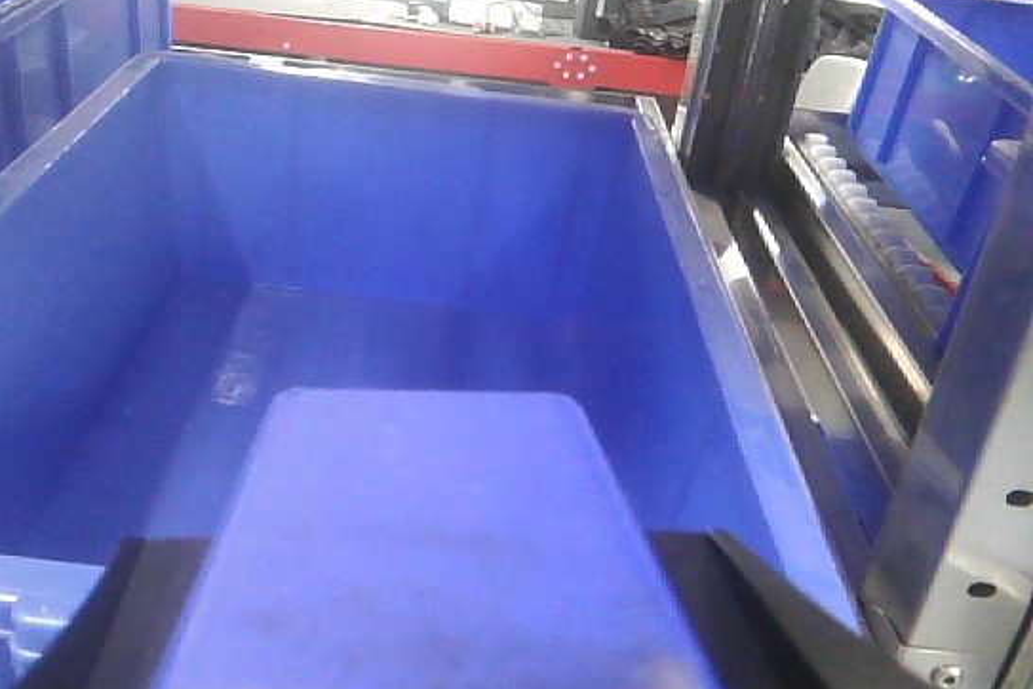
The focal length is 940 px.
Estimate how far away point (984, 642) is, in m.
0.444
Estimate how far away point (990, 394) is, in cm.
40.2
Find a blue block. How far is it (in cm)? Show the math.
Pixel: (434, 634)
Edges: (187, 610), (678, 610)
Size in pixels = 678 - 187 = 491 px
Physical size ≈ 3.8 cm
Depth = focal length × physical size / size in pixels = 940 × 3.8 / 491 = 7.3 cm
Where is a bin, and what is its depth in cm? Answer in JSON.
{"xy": [231, 235], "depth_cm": 70.1}
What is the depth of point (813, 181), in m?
0.954
